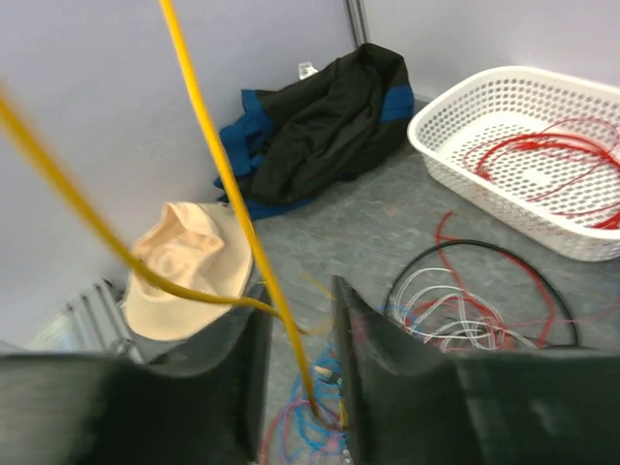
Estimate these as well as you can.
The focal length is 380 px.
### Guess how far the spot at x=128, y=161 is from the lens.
65.4cm

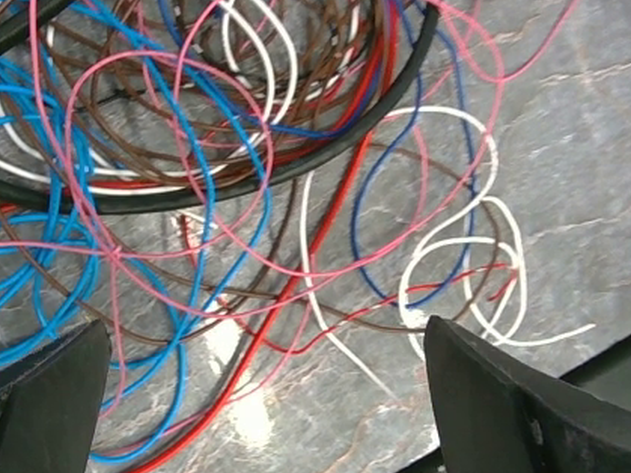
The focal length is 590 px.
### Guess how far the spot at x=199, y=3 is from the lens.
20.0cm

